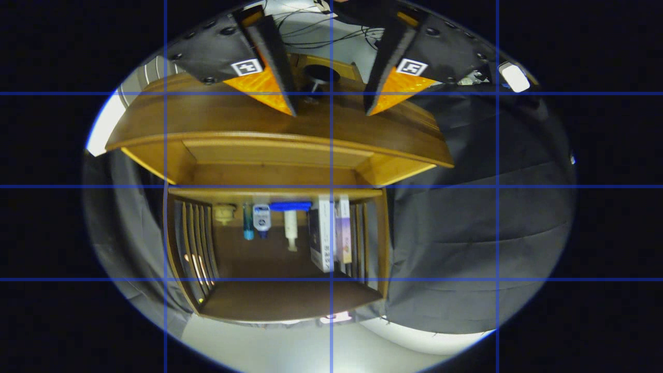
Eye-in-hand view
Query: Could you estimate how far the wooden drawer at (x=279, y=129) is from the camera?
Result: 5.3 in
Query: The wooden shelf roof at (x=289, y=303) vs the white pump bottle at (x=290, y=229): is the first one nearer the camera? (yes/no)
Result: yes
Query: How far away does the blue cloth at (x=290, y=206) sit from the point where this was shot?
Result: 21.0 in
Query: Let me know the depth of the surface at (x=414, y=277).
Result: 34.1 in
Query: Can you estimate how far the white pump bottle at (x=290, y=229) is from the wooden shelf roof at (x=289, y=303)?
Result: 12.1 in
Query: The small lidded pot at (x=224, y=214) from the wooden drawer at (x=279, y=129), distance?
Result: 20.9 in
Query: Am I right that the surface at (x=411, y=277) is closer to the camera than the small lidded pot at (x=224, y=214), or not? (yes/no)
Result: no
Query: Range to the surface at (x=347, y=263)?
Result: 23.9 in
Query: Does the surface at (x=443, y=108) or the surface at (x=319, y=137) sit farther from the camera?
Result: the surface at (x=443, y=108)
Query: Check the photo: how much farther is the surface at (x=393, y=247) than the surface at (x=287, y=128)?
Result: 32.6 in
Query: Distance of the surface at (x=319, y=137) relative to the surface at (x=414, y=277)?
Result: 49.1 in
